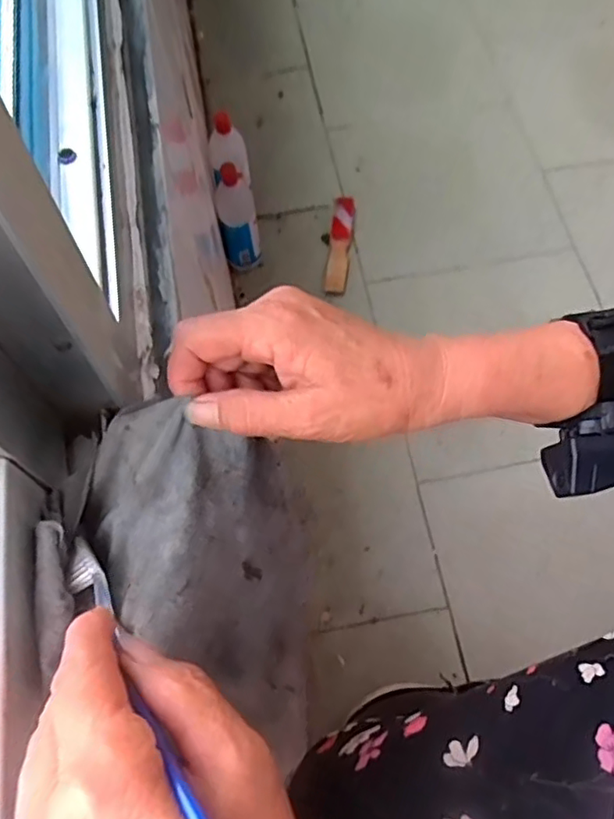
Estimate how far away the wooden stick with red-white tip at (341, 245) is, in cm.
112.3
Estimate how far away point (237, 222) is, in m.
0.99
